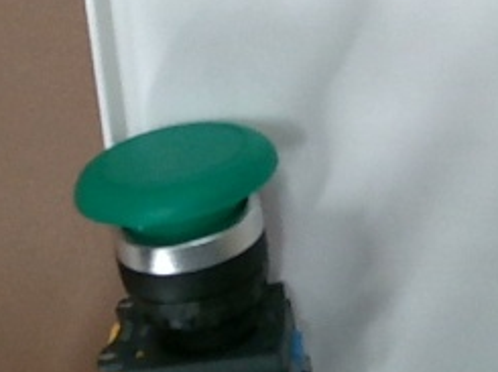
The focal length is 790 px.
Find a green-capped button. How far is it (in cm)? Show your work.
Location: (173, 183)
Endpoints: (79, 209), (276, 159)
Size in pixels = sqrt((276 - 79)^2 + (209 - 159)^2) = 203 px
Real size ≈ 4.5 cm
Distance = focal length * real size / size in pixels = 790 * 4.5 / 203 = 17.5 cm
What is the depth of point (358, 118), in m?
0.213
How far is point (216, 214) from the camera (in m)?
0.169
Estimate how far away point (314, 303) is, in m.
0.234
